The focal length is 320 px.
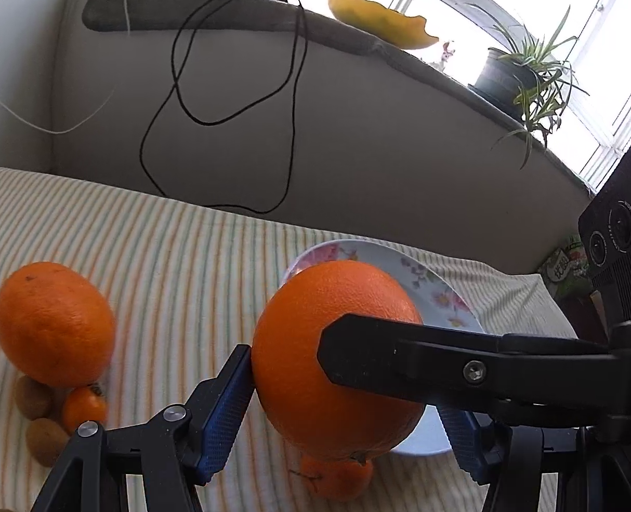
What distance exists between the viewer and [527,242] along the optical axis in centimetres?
68.6

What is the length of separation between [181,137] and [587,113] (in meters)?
1.94

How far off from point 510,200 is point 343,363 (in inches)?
26.28

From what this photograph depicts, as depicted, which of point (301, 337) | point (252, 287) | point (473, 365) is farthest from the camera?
point (252, 287)

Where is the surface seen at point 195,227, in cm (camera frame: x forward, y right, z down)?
(25.6, -10.2, -2.4)

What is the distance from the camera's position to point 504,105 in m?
0.47

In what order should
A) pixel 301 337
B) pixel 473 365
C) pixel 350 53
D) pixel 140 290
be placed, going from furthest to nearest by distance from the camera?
pixel 350 53 > pixel 140 290 > pixel 301 337 > pixel 473 365

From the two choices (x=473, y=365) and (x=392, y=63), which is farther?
(x=392, y=63)

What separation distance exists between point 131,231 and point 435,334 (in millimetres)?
238

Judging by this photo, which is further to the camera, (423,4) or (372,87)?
(423,4)

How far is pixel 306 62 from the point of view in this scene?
1.233 ft

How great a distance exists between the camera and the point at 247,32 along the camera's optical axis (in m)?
0.34

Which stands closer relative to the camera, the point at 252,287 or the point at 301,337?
the point at 301,337

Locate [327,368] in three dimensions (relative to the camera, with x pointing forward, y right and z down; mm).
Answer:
(82, 3, 30)

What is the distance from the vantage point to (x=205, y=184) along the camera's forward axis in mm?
485

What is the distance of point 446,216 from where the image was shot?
23.67 inches

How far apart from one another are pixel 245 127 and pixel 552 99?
0.47m

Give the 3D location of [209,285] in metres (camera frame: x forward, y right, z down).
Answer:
(0.221, -0.077, 0.021)

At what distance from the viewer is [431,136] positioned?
1.561 ft

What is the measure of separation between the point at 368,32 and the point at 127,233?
1.398ft

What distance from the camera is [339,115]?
17.27 inches

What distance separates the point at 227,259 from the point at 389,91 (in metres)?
0.35

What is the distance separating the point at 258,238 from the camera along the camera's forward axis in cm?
27.6
